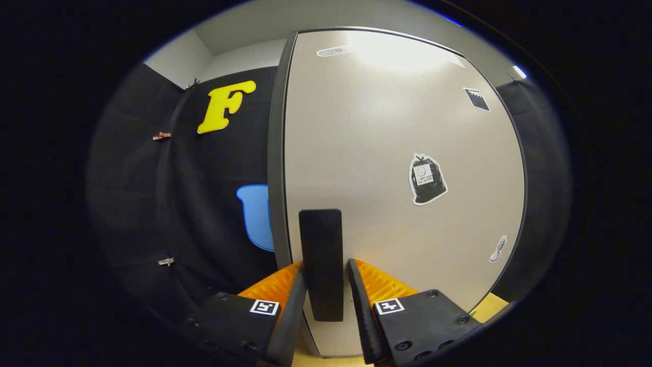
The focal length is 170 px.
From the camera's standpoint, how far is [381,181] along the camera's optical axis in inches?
6.17

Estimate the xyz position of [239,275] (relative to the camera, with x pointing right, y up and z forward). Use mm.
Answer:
(-380, -411, 541)

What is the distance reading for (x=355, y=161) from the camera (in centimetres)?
15.6

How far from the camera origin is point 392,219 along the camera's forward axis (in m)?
0.158

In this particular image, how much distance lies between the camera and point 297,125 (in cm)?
15.3

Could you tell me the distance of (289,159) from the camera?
0.507 feet

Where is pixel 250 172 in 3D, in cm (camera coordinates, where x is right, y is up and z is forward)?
(-30.7, 8.1, 59.5)

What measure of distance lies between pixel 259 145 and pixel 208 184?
11.52 inches

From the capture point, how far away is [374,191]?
0.157 m

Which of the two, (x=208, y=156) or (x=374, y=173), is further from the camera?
(x=208, y=156)

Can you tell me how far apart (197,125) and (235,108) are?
0.742ft

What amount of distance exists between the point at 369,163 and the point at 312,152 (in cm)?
5.6

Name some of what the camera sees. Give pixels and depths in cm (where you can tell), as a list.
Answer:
- pale shoe cabinet door (387, 153): 15.6 cm
- black door handle (321, 262)

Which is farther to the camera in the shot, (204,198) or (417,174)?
(204,198)

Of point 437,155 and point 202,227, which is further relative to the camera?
point 202,227

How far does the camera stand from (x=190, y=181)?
1.765 feet

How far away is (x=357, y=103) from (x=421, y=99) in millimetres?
89

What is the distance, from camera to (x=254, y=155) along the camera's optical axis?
0.599m
